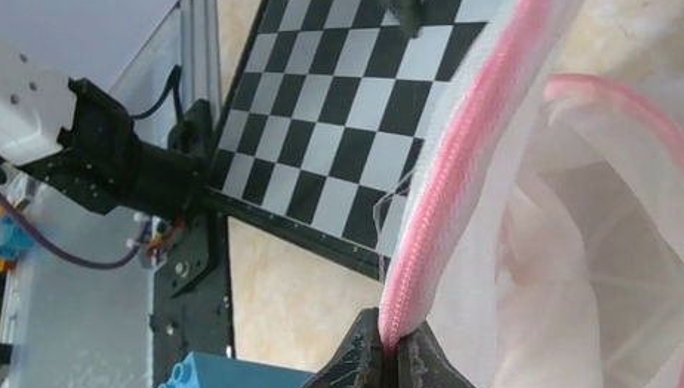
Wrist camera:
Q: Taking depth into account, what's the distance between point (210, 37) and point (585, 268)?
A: 54.2 centimeters.
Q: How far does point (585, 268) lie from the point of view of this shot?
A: 27.8 centimeters.
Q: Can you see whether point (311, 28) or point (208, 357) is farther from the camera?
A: Point (311, 28).
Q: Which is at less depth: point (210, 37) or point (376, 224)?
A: Point (376, 224).
